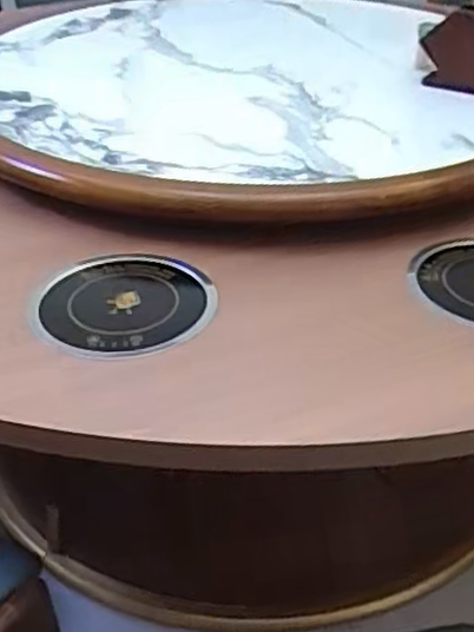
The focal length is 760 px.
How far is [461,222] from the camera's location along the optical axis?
41.57 inches

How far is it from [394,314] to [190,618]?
2.403 feet

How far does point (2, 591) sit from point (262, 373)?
43.1 cm

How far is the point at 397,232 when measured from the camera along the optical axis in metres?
1.024

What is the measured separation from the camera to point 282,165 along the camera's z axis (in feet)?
3.483

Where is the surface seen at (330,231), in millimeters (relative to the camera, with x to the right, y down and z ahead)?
(124, -111, 1001)

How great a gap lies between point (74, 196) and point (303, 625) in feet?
2.679

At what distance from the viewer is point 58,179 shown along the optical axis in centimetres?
102.2

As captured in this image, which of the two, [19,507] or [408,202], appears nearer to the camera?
[408,202]

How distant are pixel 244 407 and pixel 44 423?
0.627 ft

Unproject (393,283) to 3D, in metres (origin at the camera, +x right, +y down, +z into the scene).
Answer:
(0.203, -0.042, 0.980)

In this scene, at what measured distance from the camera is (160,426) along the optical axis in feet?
2.342

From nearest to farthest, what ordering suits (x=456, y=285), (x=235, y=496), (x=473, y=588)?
(x=456, y=285)
(x=235, y=496)
(x=473, y=588)

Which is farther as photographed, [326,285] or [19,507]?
[19,507]

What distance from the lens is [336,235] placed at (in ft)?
3.287

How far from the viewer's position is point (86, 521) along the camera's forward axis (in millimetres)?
1508

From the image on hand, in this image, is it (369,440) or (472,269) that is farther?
(472,269)

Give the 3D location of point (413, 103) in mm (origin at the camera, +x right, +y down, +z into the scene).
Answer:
(302, -363, 1296)

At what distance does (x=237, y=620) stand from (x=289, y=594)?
0.191 m

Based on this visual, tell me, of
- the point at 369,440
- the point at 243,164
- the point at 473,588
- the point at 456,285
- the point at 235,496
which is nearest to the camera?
the point at 369,440

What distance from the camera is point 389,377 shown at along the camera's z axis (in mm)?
812

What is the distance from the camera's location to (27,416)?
72.2 centimetres

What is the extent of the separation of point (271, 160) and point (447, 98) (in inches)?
17.64
